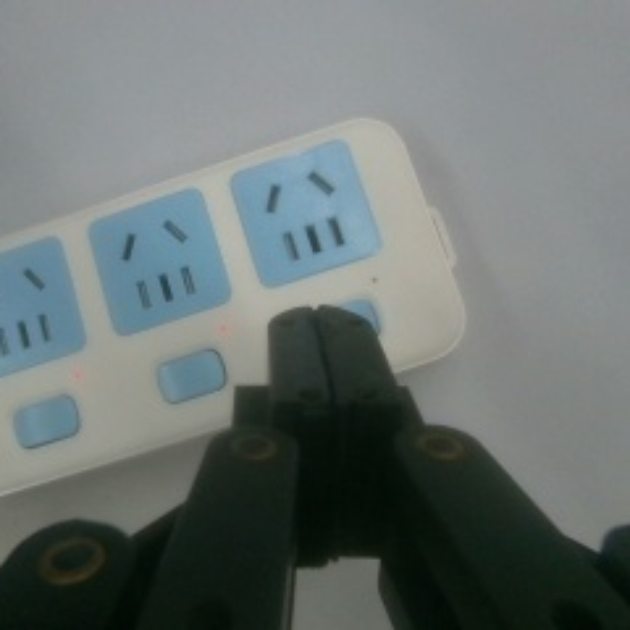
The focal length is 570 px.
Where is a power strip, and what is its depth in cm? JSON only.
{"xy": [59, 347], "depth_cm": 15.6}
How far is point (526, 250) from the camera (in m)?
0.178
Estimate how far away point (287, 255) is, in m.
0.153
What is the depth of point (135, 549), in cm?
6.0
